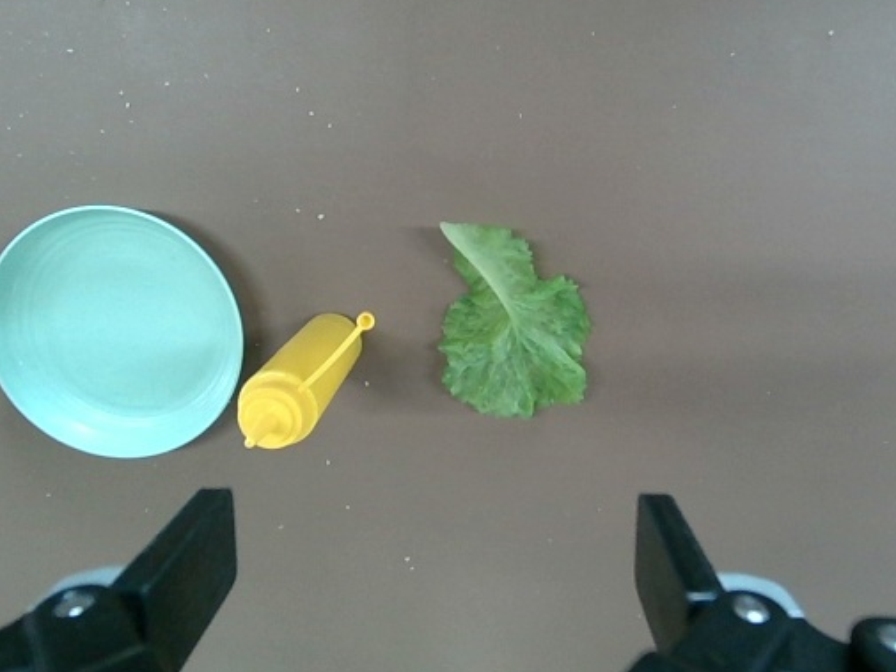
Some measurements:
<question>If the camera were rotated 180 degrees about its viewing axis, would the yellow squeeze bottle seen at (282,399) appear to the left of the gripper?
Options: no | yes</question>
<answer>no</answer>
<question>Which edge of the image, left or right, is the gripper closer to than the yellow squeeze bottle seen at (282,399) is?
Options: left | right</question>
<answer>right</answer>
